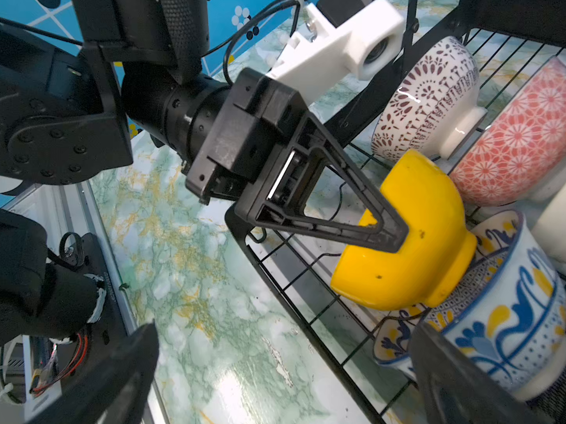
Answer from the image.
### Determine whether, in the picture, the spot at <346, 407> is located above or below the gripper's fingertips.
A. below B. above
A

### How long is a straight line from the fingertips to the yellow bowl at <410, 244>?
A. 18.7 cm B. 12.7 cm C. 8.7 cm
C

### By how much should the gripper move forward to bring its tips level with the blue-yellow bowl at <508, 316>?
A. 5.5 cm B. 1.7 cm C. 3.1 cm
B

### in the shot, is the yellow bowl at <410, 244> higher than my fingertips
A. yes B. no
A

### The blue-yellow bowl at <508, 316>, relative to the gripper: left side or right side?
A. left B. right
B

